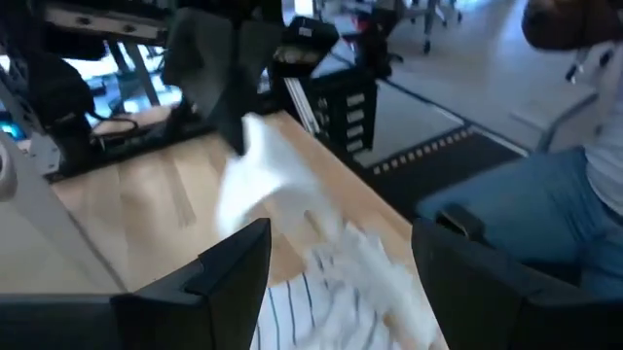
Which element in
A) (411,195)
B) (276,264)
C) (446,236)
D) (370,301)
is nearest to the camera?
(446,236)

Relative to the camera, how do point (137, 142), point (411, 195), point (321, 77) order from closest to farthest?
point (137, 142) < point (321, 77) < point (411, 195)

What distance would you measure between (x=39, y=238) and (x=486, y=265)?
0.235 m

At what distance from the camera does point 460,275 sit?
3.05 inches

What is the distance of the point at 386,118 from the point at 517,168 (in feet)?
4.844

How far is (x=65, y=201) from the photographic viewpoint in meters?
0.467

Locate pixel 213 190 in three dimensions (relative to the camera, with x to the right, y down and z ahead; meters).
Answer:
(-0.149, 0.017, 0.466)

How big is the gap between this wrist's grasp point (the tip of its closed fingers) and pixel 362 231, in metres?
0.282

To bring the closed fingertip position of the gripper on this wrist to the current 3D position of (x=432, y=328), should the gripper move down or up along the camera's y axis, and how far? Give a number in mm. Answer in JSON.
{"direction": "down", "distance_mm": 117}

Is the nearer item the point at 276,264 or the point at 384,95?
the point at 276,264

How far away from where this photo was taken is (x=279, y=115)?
2.051 feet

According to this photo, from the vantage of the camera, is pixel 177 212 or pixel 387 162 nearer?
pixel 177 212

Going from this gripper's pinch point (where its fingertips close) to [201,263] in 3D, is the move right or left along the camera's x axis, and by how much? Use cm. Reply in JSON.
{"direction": "left", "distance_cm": 3.5}

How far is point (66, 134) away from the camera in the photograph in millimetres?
479

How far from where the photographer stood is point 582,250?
595mm

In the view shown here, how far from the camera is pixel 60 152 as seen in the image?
19.80 inches

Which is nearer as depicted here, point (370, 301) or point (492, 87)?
point (370, 301)

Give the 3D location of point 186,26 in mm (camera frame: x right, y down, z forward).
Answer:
(-69, -82, 169)

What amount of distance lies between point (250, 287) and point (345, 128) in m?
0.674

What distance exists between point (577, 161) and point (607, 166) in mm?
86

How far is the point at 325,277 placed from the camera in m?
0.320

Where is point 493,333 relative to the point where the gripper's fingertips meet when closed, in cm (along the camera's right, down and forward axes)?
(2.8, 1.4, -4.3)

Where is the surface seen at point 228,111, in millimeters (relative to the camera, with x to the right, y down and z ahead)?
(-50, -39, 183)

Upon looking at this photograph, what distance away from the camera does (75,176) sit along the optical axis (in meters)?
0.515

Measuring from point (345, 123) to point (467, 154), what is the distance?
1.294m

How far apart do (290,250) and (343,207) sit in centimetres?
9.3

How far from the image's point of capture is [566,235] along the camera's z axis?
0.614 m
